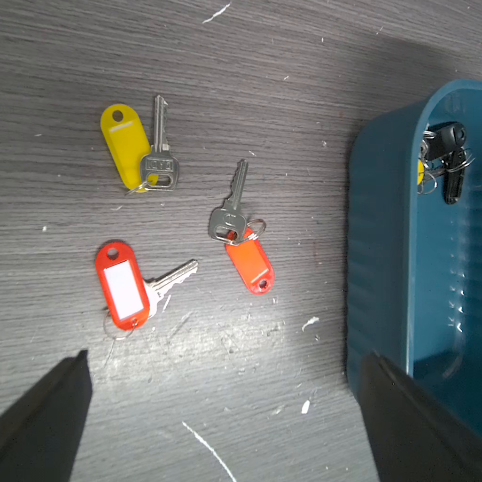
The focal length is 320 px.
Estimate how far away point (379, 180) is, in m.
0.206
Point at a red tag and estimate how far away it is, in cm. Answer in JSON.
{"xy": [114, 261], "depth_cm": 18.1}
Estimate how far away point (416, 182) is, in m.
0.181
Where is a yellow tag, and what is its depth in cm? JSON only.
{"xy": [124, 132], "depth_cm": 18.0}
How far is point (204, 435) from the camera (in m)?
0.210
